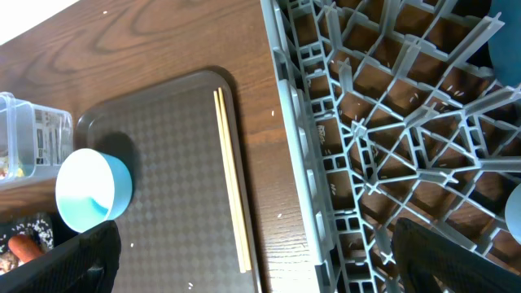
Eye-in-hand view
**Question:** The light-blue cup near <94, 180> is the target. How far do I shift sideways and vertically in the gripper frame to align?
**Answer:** Left: 26.6 cm; down: 15.7 cm.

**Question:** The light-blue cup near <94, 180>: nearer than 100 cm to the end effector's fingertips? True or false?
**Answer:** True.

